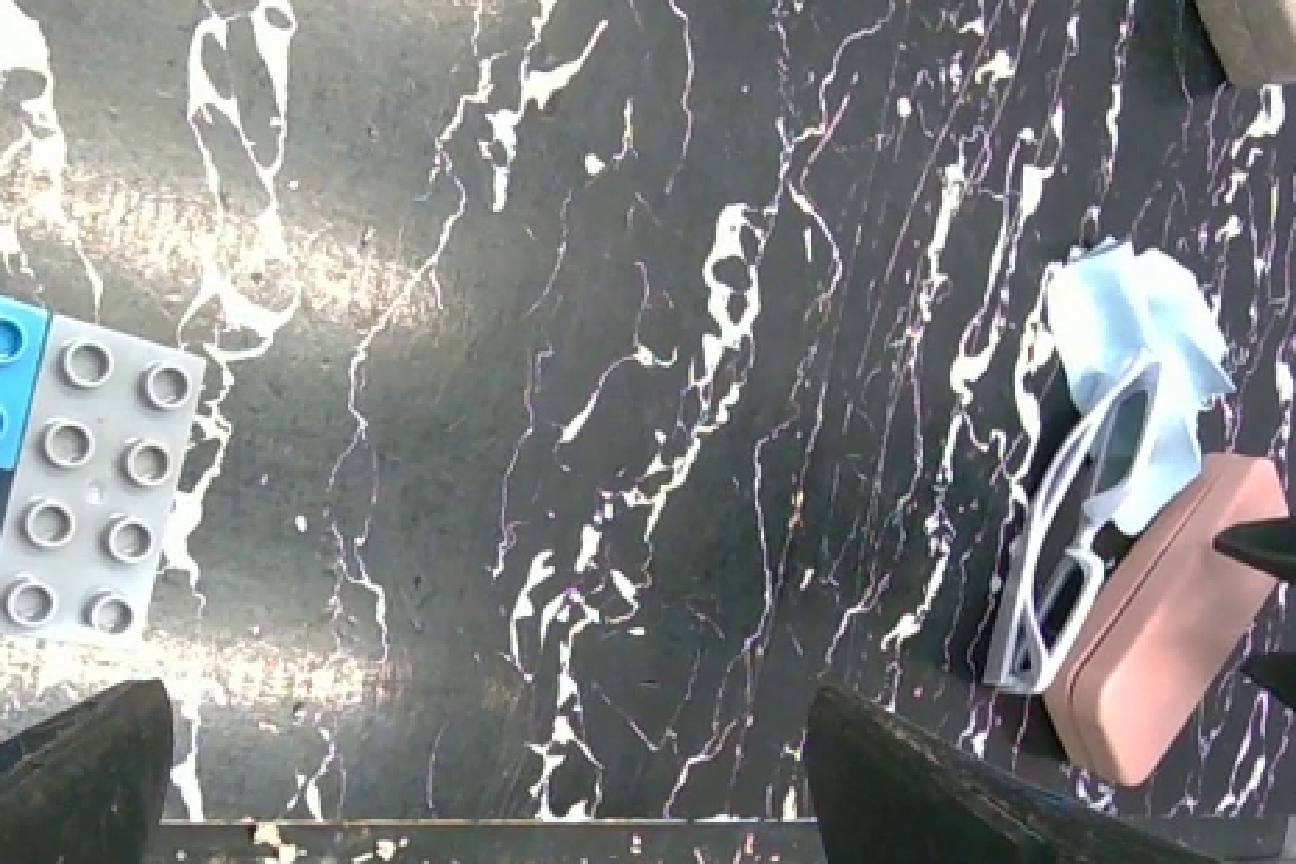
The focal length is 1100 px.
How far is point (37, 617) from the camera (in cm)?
21.5
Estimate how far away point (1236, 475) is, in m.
0.499
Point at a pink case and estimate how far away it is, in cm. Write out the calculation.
Location: (1174, 611)
Endpoints: (1077, 761), (1270, 461)
Span in pixels = √((1270 − 1077)² + (761 − 461)²) = 357 px
Physical span ≈ 16.9 cm
Depth = focal length × physical span ÷ span in pixels = 1100 × 16.9 ÷ 357 = 52.1 cm
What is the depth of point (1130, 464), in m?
0.436
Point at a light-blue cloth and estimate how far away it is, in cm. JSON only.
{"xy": [1124, 305], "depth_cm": 44.3}
